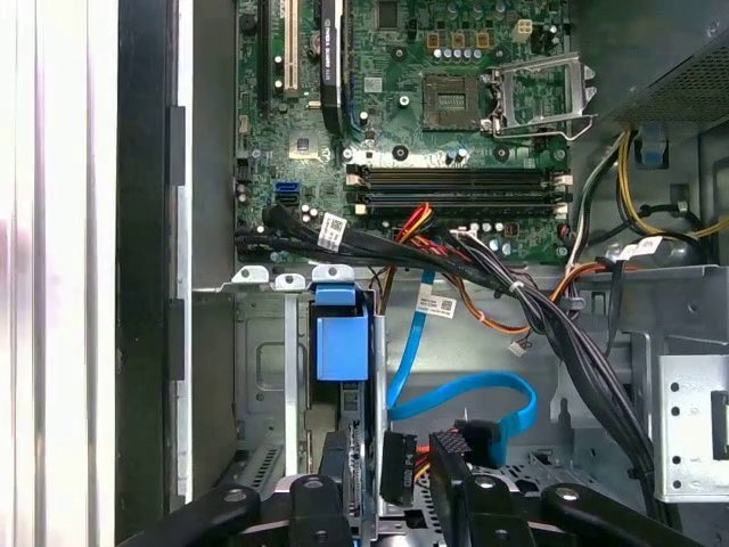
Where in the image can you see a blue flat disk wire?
[465,383]

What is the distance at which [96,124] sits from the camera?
0.348 metres

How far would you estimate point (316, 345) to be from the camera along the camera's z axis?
190 millimetres

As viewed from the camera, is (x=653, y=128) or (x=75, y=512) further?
(x=75, y=512)

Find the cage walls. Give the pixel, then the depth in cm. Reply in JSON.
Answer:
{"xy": [255, 366], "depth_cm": 34.0}

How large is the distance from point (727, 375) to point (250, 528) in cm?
19.7

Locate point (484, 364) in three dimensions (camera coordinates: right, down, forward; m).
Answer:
(0.094, 0.065, 0.345)

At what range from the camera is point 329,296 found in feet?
0.611

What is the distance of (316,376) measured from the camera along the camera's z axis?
0.629 ft

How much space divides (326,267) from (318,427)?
6.8 cm

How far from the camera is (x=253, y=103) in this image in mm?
332

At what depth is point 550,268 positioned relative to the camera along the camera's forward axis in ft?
1.110

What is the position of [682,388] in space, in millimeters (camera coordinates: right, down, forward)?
(134, 46, 186)

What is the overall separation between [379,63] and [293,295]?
0.226 m

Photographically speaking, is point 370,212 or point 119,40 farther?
point 370,212

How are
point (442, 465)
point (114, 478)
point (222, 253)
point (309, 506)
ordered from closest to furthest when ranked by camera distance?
point (309, 506)
point (442, 465)
point (114, 478)
point (222, 253)

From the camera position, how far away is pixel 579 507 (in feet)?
0.340

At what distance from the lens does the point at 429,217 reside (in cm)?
27.0

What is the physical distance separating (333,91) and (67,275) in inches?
9.80
